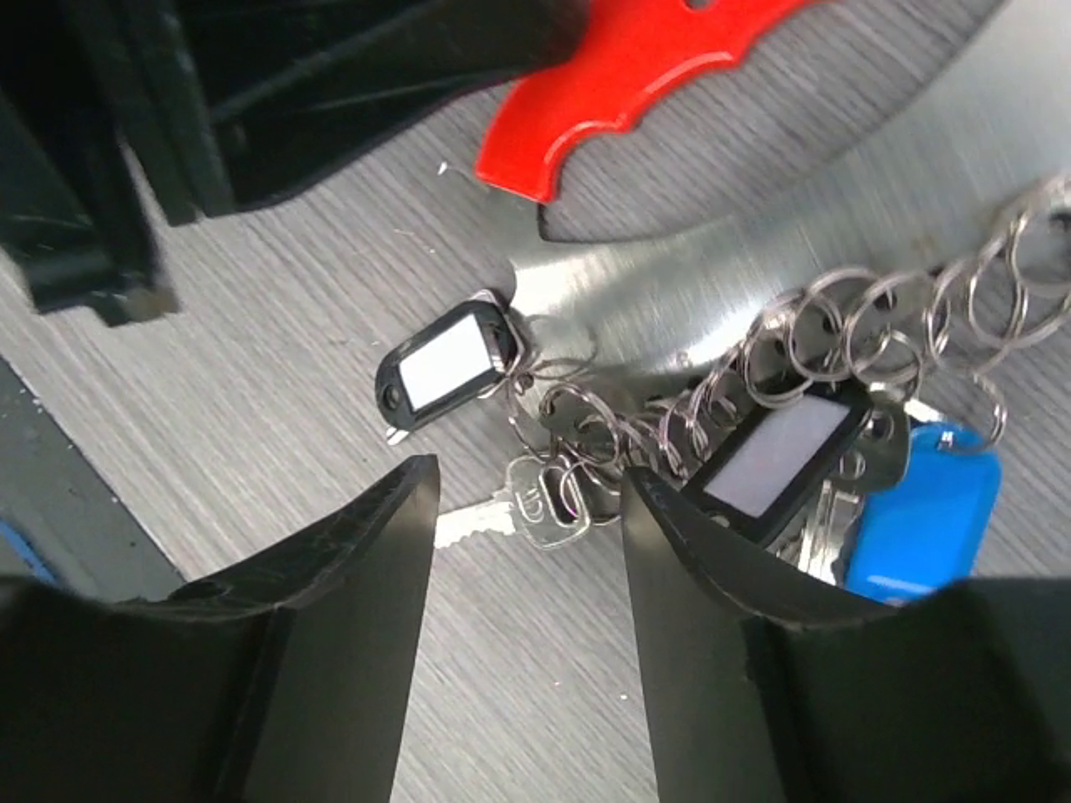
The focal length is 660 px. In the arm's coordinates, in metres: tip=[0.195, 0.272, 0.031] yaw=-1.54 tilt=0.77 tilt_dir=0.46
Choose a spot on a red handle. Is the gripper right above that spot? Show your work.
Red handle: at (645, 46)
Where the gripper would land: (551, 461)
Offset right in the picture ≈ 0.023 m
Offset up in the picture ≈ 0.091 m
Picture right, in the arm's axes = (cos(yaw), sin(yaw)) = (cos(-1.54), sin(-1.54)) = (0.031, -1.000)
Picture up, in the arm's axes = (-sin(yaw), cos(yaw)) = (1.000, 0.031)
Move = offset right · picture right + offset up · picture up = 0.023 · (0.031, -1.000) + 0.091 · (1.000, 0.031) = (0.092, -0.020) m
Goal = tip + move = (0.195, 0.272) + (0.092, -0.020) = (0.287, 0.252) m
Length of the move = √(0.092² + (-0.020)²) = 0.094 m
Lined up (within 0.02 m)? 0.094 ≥ 0.02, so no
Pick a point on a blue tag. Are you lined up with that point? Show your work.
Blue tag: at (924, 527)
Where the gripper would land: (551, 461)
Offset right in the picture ≈ 0.083 m
Offset up in the picture ≈ -0.005 m
Picture right, in the arm's axes = (cos(yaw), sin(yaw)) = (cos(-1.54), sin(-1.54)) = (0.031, -1.000)
Picture up, in the arm's axes = (-sin(yaw), cos(yaw)) = (1.000, 0.031)
Move = offset right · picture right + offset up · picture up = 0.083 · (0.031, -1.000) + (-0.005) · (1.000, 0.031) = (-0.002, -0.083) m
Goal = tip + move = (0.195, 0.272) + (-0.002, -0.083) = (0.193, 0.189) m
Length of the move = √((-0.002)² + (-0.083)²) = 0.083 m
Lined up (within 0.02 m)? 0.083 ≥ 0.02, so no
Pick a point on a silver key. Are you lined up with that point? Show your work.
Silver key: at (522, 509)
Where the gripper would land: (551, 461)
Offset right in the picture ≈ -0.008 m
Offset up in the picture ≈ -0.015 m
Picture right, in the arm's axes = (cos(yaw), sin(yaw)) = (cos(-1.54), sin(-1.54)) = (0.031, -1.000)
Picture up, in the arm's axes = (-sin(yaw), cos(yaw)) = (1.000, 0.031)
Move = offset right · picture right + offset up · picture up = -0.008 · (0.031, -1.000) + (-0.015) · (1.000, 0.031) = (-0.015, 0.008) m
Goal = tip + move = (0.195, 0.272) + (-0.015, 0.008) = (0.180, 0.280) m
Length of the move = √((-0.015)² + 0.008²) = 0.017 m
Lined up (within 0.02 m)? 0.017 < 0.02, so yes
